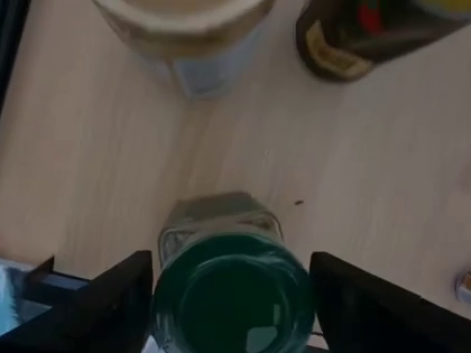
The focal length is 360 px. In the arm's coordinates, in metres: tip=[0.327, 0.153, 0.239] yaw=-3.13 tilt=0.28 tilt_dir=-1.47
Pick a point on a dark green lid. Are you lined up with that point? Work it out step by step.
Dark green lid: at (215, 321)
Where the gripper would land: (233, 268)
Error right in the picture ≈ -0.005 m
Error up in the picture ≈ -0.006 m
Picture right, in the arm's axes = (cos(yaw), sin(yaw)) = (cos(-3.13), sin(-3.13)) = (-1.000, -0.012)
Picture up, in the arm's axes = (-sin(yaw), cos(yaw)) = (0.012, -1.000)
Move = error right * picture right + error up * picture up = -0.005 * (-1.000, -0.012) + (-0.006) * (0.012, -1.000) = (0.005, 0.006) m
Goal = tip + move = (0.327, 0.153) + (0.005, 0.006) = (0.332, 0.159) m
Distance to move = sqrt(0.005^2 + 0.006^2) = 0.008 m
Lined up (within 0.02 m)? 0.008 < 0.02, so yes
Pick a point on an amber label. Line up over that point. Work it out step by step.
Amber label: at (333, 59)
Where the gripper would land: (233, 268)
Error right in the picture ≈ 0.050 m
Error up in the picture ≈ 0.081 m
Picture right, in the arm's axes = (cos(yaw), sin(yaw)) = (cos(-3.13), sin(-3.13)) = (-1.000, -0.012)
Picture up, in the arm's axes = (-sin(yaw), cos(yaw)) = (0.012, -1.000)
Move = error right * picture right + error up * picture up = 0.050 * (-1.000, -0.012) + 0.081 * (0.012, -1.000) = (-0.049, -0.082) m
Goal = tip + move = (0.327, 0.153) + (-0.049, -0.082) = (0.278, 0.071) m
Distance to move = sqrt((-0.049)^2 + (-0.082)^2) = 0.096 m
Lined up already (within 0.02 m)? 0.096 >= 0.02, so no
